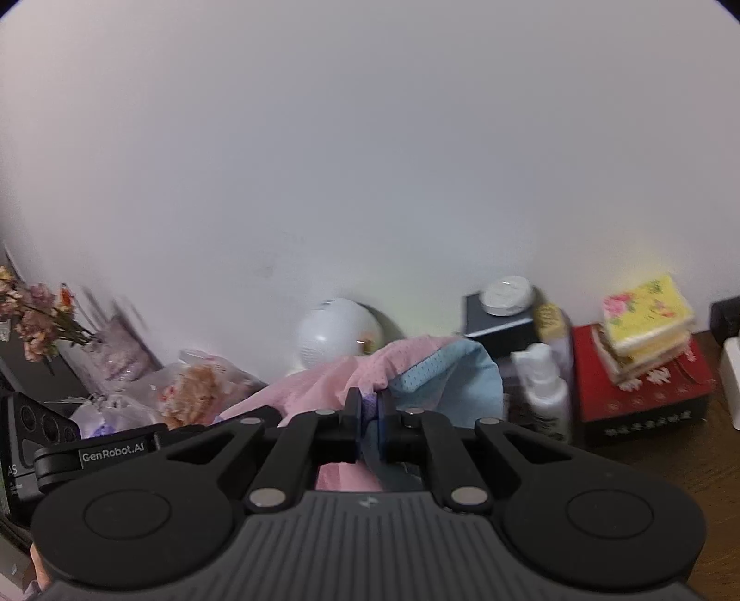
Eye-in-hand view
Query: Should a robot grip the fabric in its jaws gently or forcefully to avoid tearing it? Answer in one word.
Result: Gently
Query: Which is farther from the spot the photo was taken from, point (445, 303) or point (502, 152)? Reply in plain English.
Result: It would be point (445, 303).
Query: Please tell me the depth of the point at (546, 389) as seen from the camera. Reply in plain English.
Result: Estimated at 7.4 inches.
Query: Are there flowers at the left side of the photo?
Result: Yes, there are flowers.
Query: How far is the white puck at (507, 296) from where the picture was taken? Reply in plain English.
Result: Its depth is about 9.3 inches.
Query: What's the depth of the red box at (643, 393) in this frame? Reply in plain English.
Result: It's 6.8 inches away.
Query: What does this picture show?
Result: A black robot gripper holds up pink and light blue cloth in front of a cluttered surface with boxes, bottles and plastic bags against a pale wall.
